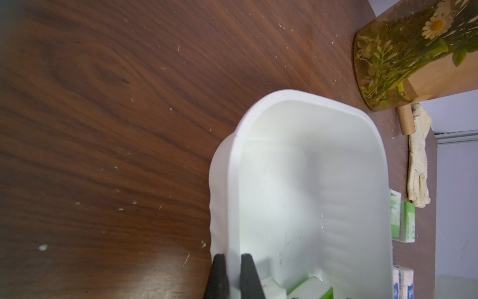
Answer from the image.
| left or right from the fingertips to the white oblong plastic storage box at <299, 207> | Right |
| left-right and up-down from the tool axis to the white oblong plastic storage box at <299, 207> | 0.068 m right, 0.038 m down |
